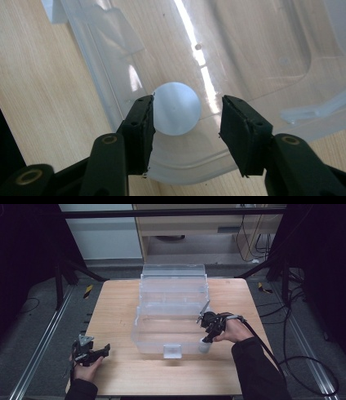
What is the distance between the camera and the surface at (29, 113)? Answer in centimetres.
19.0
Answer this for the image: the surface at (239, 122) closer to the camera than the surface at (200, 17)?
Yep.
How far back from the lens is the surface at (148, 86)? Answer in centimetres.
18.7
